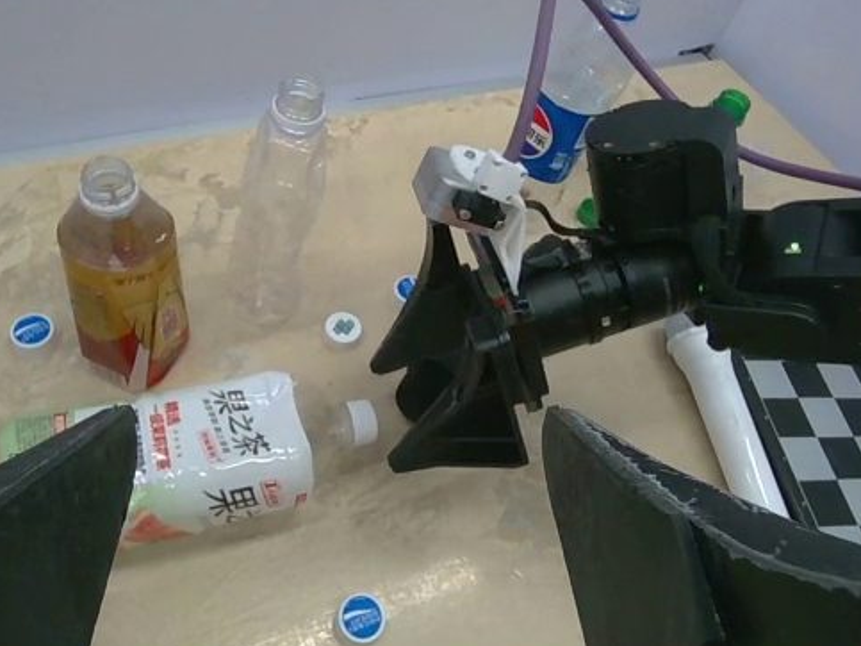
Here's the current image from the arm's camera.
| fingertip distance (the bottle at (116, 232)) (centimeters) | 28 |
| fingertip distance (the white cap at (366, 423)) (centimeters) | 31 |
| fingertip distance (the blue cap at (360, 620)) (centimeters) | 32 |
